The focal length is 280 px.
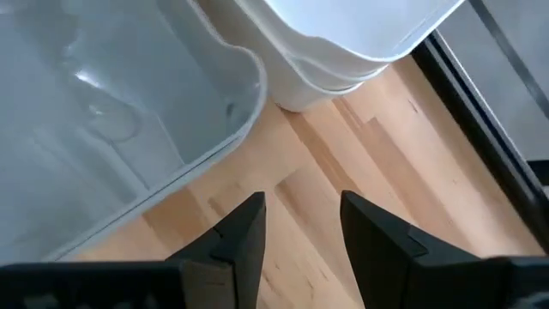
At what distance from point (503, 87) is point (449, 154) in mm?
1479

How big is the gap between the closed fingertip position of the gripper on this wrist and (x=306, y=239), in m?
0.13

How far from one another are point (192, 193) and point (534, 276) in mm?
202

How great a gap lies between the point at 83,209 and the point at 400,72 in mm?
289

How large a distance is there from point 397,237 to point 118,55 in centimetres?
22.5

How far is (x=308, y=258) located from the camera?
225 mm

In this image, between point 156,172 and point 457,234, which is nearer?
point 156,172

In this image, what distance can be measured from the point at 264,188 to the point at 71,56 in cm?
17.3

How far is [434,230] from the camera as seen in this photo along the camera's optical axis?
10.01 inches

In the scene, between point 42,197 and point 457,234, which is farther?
point 457,234

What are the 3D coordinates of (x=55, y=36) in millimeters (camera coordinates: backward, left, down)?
(-198, 160, -86)

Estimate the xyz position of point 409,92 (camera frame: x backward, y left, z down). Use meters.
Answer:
(-0.266, -0.127, -0.061)

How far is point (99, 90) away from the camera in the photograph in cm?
20.2

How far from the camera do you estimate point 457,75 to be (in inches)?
10.19

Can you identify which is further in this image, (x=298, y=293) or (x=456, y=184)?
(x=456, y=184)

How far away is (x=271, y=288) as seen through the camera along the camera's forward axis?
21.7 cm

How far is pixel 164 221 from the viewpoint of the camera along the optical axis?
20.5 centimetres

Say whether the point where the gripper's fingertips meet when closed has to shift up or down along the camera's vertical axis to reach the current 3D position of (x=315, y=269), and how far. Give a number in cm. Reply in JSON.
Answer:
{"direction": "down", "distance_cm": 7.5}

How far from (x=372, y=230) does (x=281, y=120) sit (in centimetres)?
16.6

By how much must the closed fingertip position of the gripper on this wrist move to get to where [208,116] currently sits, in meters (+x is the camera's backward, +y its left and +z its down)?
(-0.103, 0.063, -0.049)

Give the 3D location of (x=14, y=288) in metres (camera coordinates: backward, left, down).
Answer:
(-0.035, 0.033, 0.017)

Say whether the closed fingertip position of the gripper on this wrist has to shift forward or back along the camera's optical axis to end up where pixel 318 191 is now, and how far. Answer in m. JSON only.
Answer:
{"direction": "forward", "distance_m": 0.124}

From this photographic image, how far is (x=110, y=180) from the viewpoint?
19.7 cm

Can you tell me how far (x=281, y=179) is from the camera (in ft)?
0.75

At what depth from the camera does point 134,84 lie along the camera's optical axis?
20.8 centimetres
